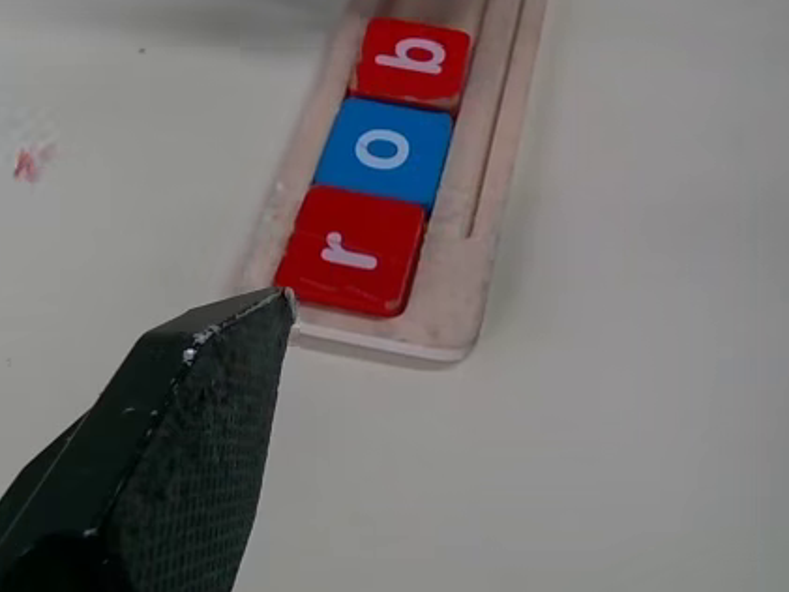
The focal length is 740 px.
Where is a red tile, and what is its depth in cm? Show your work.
Pixel: (353, 251)
Edges: (289, 239), (414, 264)
Apparent size = sqrt((414 - 289)^2 + (264 - 239)^2) = 127 px
True size: about 3.1 cm
Distance = focal length * true size / apparent size = 740 * 3.1 / 127 = 18.1 cm
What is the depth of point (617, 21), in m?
0.24
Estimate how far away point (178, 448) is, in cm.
6.7
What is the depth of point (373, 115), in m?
0.20
